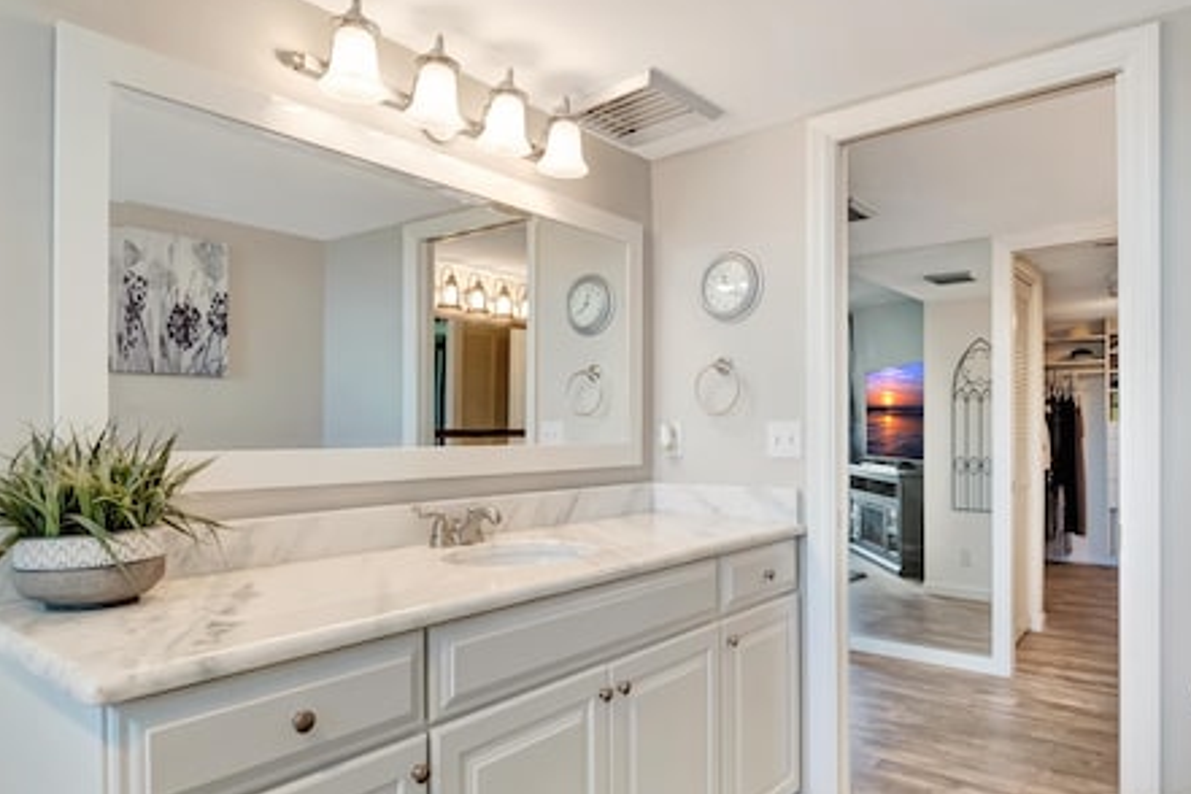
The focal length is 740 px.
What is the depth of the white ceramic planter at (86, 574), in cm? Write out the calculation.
Edge pixels: (7, 575), (167, 562)
Physical span ≈ 24.2 cm
Span in pixels = √((167 − 7)² + (575 − 562)²) = 161 px
Distance = focal length × physical span ÷ span in pixels = 740 × 24.2 ÷ 161 = 111.2 cm
